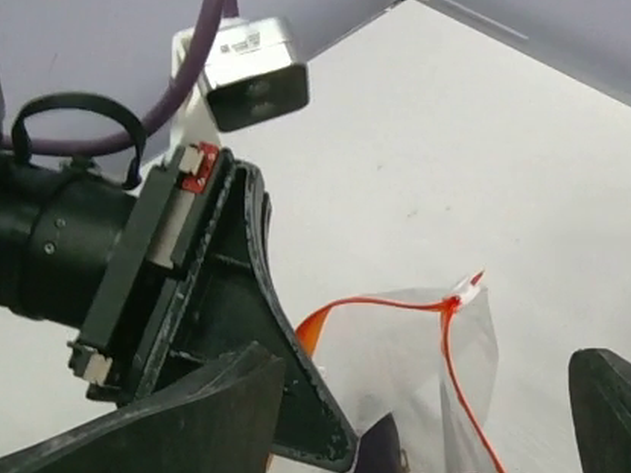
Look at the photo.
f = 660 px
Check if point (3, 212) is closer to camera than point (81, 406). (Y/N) Y.
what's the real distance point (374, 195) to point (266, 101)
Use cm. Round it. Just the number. 38
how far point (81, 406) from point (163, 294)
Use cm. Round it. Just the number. 37
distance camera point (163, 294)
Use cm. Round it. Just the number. 24
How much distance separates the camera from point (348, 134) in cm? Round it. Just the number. 72
